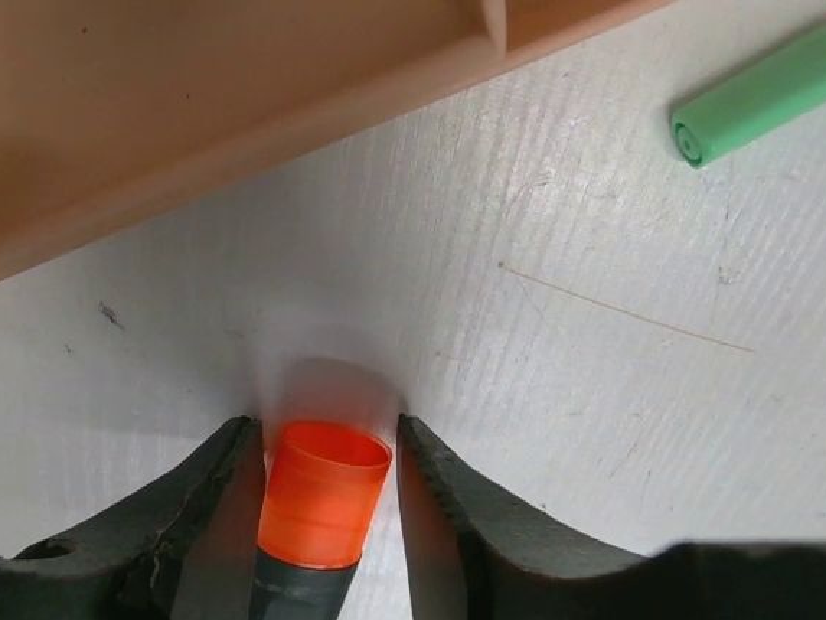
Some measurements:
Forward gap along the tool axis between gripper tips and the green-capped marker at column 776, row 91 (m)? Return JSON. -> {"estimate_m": 0.025}
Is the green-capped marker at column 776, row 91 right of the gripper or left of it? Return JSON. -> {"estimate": "right"}
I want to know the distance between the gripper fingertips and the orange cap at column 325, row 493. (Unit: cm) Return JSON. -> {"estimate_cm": 2.0}
